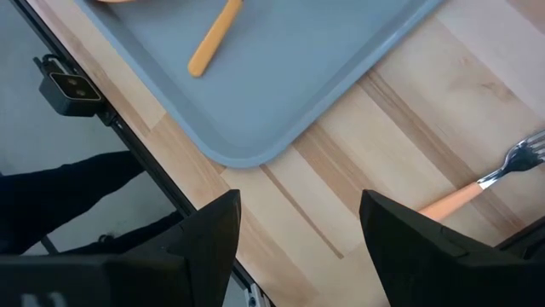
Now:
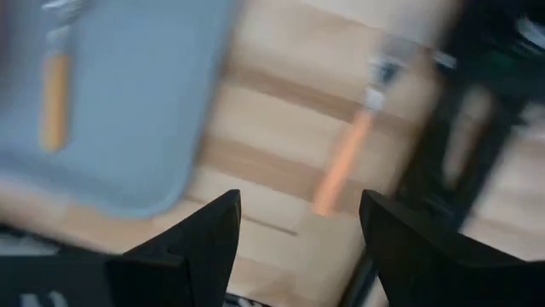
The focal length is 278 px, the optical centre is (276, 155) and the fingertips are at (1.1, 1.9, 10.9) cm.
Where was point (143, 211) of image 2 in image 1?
[224, 159]
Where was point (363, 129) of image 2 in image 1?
[465, 196]
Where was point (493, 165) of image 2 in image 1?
out of view
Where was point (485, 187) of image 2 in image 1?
out of view
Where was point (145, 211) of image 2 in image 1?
[225, 159]
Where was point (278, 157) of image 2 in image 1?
[368, 180]
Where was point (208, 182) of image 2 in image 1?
[291, 165]
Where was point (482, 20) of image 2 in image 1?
out of view
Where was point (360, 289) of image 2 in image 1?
out of view
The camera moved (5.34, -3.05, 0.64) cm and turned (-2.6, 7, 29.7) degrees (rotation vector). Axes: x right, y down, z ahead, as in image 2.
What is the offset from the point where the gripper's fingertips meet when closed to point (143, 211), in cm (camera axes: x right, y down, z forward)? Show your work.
Match in image 1: (224, 159)
Lens distortion: small
Corrected for the turn = (224, 159) rotated by (2.6, -7, -29.7) degrees = (195, 182)
Disparity in x = 195 − 143 = 52 px
Pixels from centre = 195 − 276 = -81 px
Depth = (focal length × move right − pixels from centre × move ahead) ÷ disparity = (278 × 5.34 − (-81) × 0.64) ÷ 52 = (1484.52 − (-51.84)) ÷ 52 = 1536.36 ÷ 52 = 29.5 cm
Right of the camera ≈ -14.2 cm
Down from the camera ≈ 6.0 cm
From the fingertips = (right, down, depth) − fingertips = (-14.2, 6.0, 29.5) − (1.1, 1.9, 10.9) = (-15.3, 4.1, 18.6) cm
Would the fingertips close on that exact spot? no
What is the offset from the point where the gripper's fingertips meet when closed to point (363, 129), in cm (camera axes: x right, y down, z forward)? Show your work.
Match in image 1: (465, 196)
Lens distortion: small
Corrected for the turn = (465, 196) rotated by (2.6, -7, -29.7) degrees = (413, 98)
Disparity in x = 413 − 363 = 50 px
Pixels from centre = 413 − 276 = 137 px
Depth = (focal length × move right − pixels from centre × move ahead) ÷ disparity = (278 × 5.34 − 137 × 0.64) ÷ 50 = (1484.52 − 87.68) ÷ 50 = 1396.84 ÷ 50 = 27.9 cm
Right of the camera = (x − centre x) × depth ÷ focal length = (363 − 276) × 27.9 ÷ 278 = 8.7 cm
Down from the camera = (y − centre y) × depth ÷ focal length = (129 − 155) × 27.9 ÷ 278 = -2.6 cm
From the fingertips = (right, down, depth) − fingertips = (8.7, -2.6, 27.9) − (1.1, 1.9, 10.9) = (7.6, -4.5, 17.0) cm
Would the fingertips close on that exact spot? no
